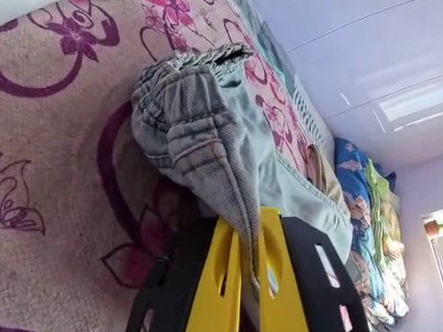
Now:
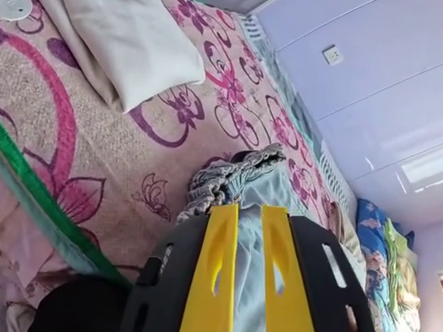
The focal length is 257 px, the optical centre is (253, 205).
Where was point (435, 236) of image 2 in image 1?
[417, 177]
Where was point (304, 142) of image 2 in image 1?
[274, 76]
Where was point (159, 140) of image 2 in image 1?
[16, 89]
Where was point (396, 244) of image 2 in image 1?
[379, 188]
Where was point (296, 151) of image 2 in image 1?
[265, 86]
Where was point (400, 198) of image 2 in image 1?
[379, 137]
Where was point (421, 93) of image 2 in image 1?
[406, 24]
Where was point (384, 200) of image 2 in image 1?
[362, 139]
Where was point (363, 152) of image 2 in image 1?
[341, 87]
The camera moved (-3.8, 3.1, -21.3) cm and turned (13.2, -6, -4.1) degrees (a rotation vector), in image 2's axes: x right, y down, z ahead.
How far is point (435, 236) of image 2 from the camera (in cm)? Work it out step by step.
Same point in image 1: (417, 177)
Lens distortion: too large to triangulate
Depth by eye ≈ 220.9 cm
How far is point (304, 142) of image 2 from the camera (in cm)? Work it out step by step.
Same point in image 1: (274, 76)
Lens distortion: too large to triangulate
Depth by eye ≈ 142.4 cm
